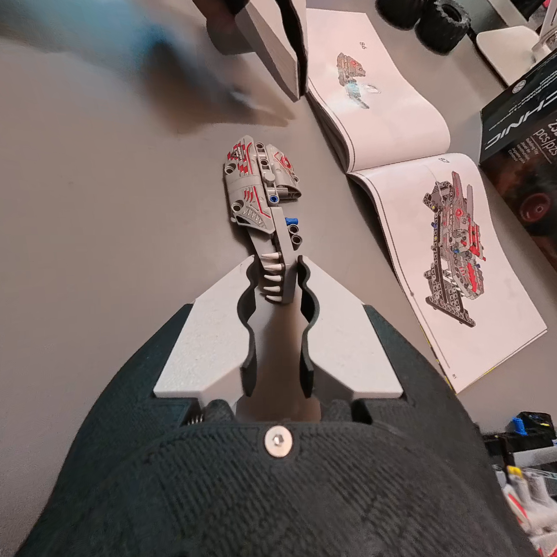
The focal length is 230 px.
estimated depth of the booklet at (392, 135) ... 21.1 centimetres
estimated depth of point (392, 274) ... 18.9 centimetres
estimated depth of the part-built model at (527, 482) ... 9.4 centimetres
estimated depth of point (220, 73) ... 19.9 centimetres
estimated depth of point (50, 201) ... 14.1 centimetres
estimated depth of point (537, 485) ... 9.1 centimetres
